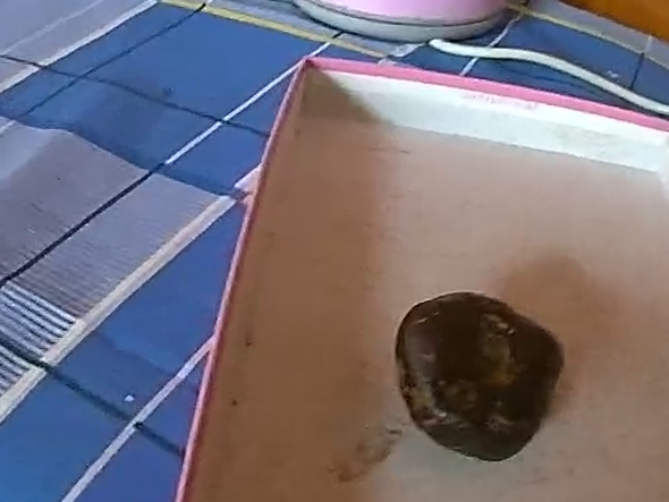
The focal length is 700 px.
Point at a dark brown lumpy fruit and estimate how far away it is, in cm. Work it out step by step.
Position in the image: (474, 368)
Edges: (395, 346), (550, 402)
Span in the image = sqrt((550 - 395)**2 + (402 - 346)**2) = 165 px
Actual span ~ 4.7 cm
Distance = focal length * actual span / span in the image = 700 * 4.7 / 165 = 19.9 cm
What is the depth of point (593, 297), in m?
0.252
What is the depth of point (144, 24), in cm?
38.0
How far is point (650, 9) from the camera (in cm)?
48.8
